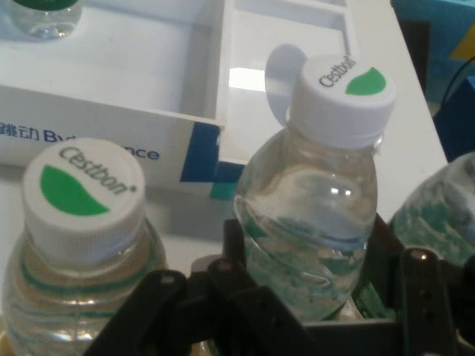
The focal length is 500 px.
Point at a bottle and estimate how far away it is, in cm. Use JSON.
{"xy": [88, 245], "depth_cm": 13.0}
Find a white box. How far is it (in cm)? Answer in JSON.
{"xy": [177, 67], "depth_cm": 44.1}
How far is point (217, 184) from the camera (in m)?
0.346
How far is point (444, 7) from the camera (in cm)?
114.3
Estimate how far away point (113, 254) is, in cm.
13.7
